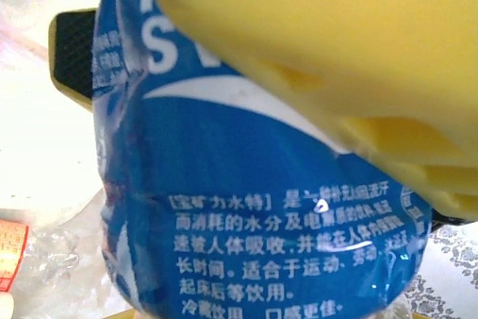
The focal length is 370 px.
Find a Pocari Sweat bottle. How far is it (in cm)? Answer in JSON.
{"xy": [262, 250], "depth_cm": 4.8}
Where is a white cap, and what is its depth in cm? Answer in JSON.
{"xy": [1, 304], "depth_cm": 29.1}
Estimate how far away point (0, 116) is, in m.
0.225
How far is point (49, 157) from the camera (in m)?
0.267
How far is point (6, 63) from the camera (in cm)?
18.9
